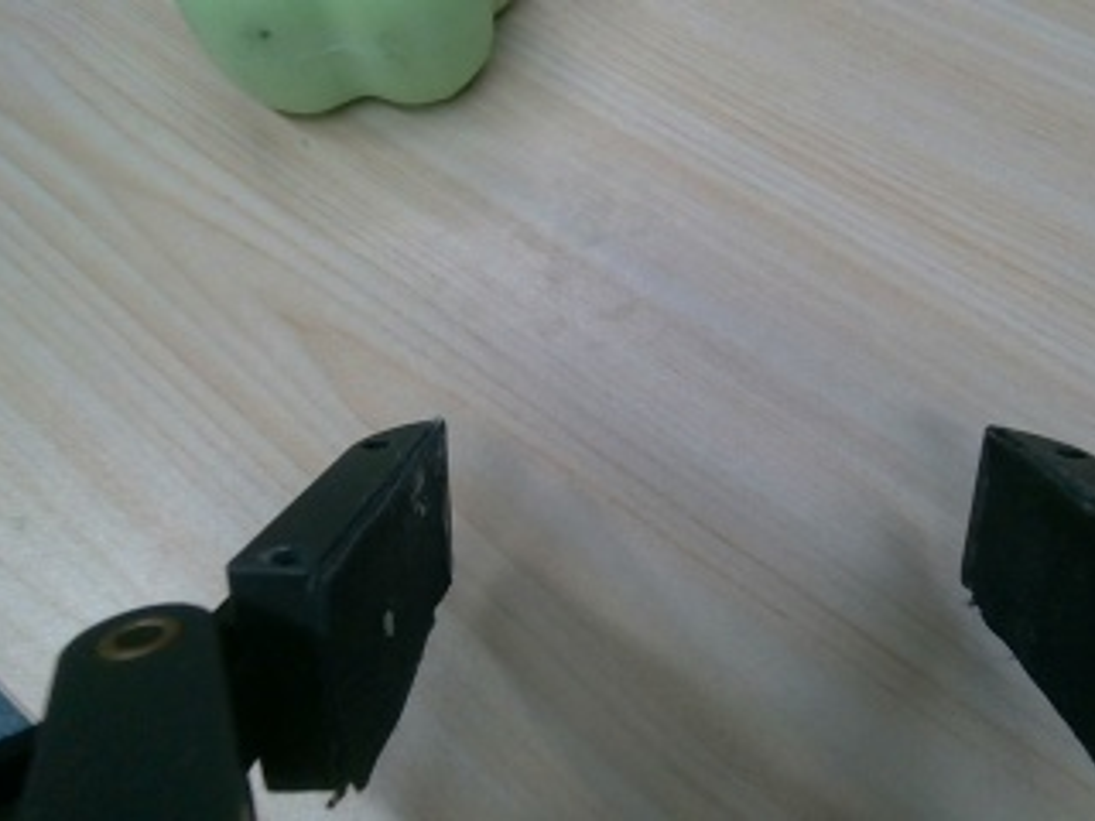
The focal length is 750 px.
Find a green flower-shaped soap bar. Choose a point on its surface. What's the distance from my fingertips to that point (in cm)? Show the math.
Where the fingertips would meet: at (694, 453), depth ≈ 11.2 cm
Green flower-shaped soap bar: at (313, 53), depth ≈ 12.7 cm
Ahead = object depth − fingertip depth = 12.7 − 11.2 = 1.5 cm
Right of the fingertips ≈ -6.4 cm
Down from the fingertips ≈ -6.8 cm
Straight-line distance = √(ahead² + right² + down²) = √(1.5² + (-6.4)² + (-6.8)²) = 9.5 cm
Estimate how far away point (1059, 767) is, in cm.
10.2
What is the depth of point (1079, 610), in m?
0.073
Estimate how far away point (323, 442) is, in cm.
12.1
